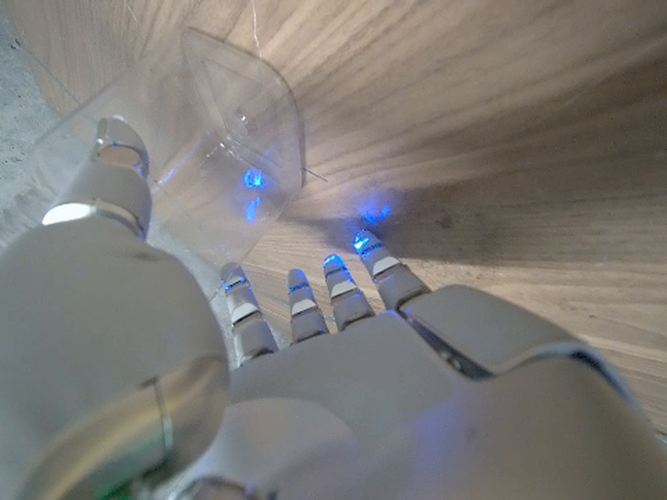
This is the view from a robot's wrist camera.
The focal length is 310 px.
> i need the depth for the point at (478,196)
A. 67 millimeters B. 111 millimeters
B
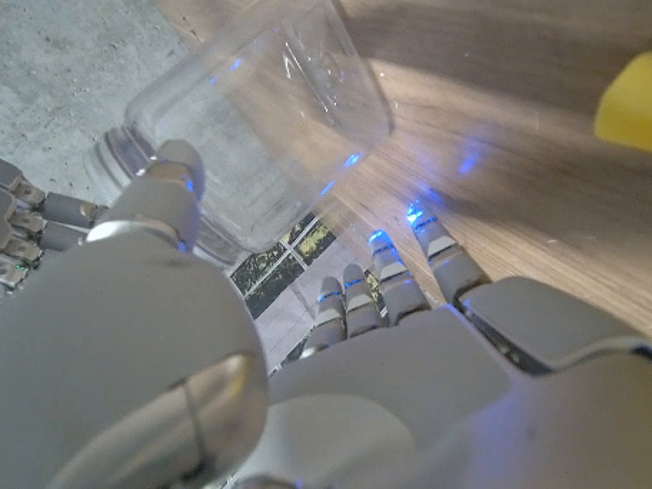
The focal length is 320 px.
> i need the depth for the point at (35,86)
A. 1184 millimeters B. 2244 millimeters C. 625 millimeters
C
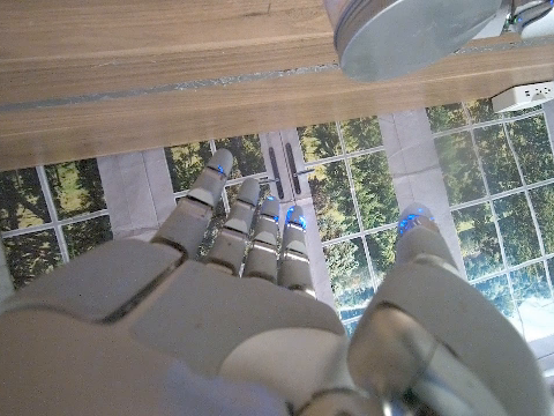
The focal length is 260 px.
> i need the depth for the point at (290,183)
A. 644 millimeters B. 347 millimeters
A
